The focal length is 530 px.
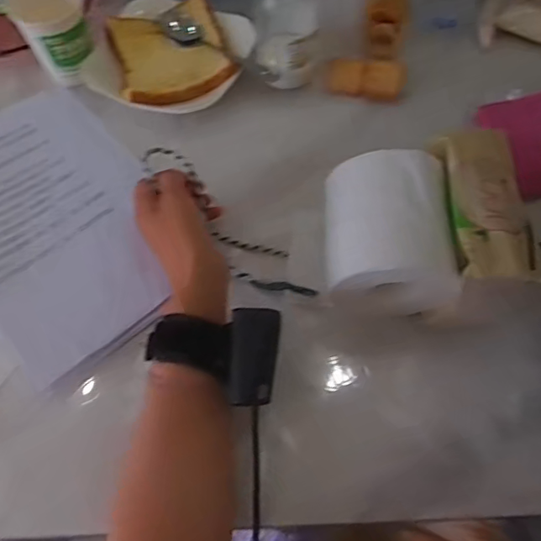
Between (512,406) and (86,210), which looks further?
(86,210)

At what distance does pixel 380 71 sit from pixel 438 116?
0.332 feet

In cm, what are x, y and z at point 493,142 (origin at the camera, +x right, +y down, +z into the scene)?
(17.1, -9.8, 40.8)

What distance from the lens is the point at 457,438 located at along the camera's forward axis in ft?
1.353

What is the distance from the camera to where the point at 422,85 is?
0.645 meters

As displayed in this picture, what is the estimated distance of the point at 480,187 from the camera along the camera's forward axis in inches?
15.66

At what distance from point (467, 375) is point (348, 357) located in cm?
9.7

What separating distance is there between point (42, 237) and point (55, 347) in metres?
0.116

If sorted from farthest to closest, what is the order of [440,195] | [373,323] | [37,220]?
[37,220], [373,323], [440,195]

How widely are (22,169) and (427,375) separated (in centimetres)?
43.2

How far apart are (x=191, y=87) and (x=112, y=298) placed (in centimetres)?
24.0

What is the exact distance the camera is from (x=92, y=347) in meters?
0.444

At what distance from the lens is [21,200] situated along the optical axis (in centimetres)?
51.9

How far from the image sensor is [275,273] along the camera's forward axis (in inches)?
18.92

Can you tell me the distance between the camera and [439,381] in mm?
427

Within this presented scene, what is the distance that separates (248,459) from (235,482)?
0.063 feet

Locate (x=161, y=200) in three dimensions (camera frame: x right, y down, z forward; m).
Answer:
(-0.087, -0.056, 0.429)

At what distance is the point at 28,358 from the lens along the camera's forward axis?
0.437 meters

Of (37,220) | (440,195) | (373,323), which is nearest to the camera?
(440,195)

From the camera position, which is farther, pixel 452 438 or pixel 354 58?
pixel 354 58

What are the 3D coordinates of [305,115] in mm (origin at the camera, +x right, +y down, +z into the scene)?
(37, -164, 565)

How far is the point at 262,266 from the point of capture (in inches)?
19.07

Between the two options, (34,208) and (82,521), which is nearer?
(82,521)
